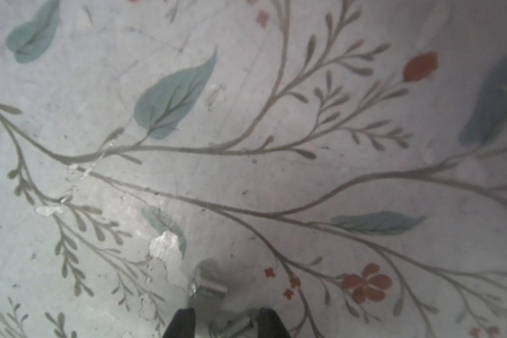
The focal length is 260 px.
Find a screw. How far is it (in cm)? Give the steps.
Position in the image: (203, 286)
Edge pixels: (190, 278), (219, 299)
Size in the image = sqrt((219 - 190)^2 + (299 - 278)^2) = 36 px
Real size: about 1.3 cm
Distance from the camera = focal length * real size / size in the image = 260 * 1.3 / 36 = 9.4 cm
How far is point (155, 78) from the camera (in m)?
0.081
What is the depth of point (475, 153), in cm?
7.9
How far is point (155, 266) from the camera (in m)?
0.097
